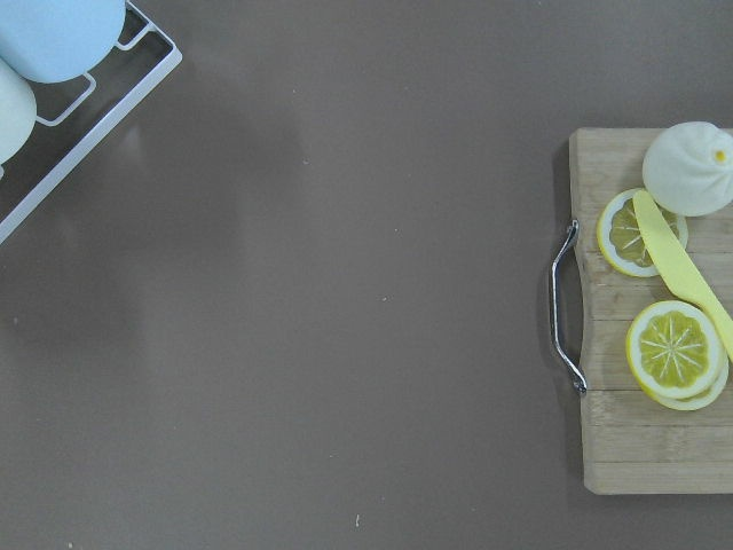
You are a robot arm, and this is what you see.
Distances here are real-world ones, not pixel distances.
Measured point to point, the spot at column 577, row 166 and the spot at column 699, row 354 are 14 cm apart.
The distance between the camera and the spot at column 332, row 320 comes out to 36 cm.
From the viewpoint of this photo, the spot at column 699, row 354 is 33 cm away.
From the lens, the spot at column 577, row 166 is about 36 cm away.
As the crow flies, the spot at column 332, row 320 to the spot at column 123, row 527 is 19 cm.
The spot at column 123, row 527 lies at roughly 34 cm from the camera.
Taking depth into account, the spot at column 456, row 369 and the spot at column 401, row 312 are 5 cm apart.
